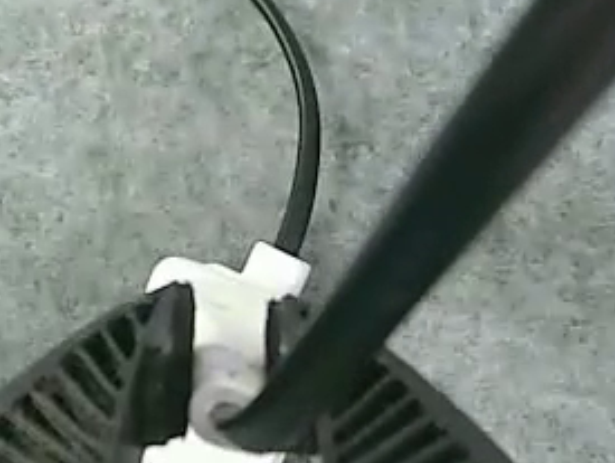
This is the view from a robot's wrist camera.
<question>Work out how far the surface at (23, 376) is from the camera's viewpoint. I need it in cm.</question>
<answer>10.8</answer>
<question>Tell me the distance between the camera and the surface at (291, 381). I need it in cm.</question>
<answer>10.5</answer>
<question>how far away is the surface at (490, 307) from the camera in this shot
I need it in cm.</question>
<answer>19.3</answer>
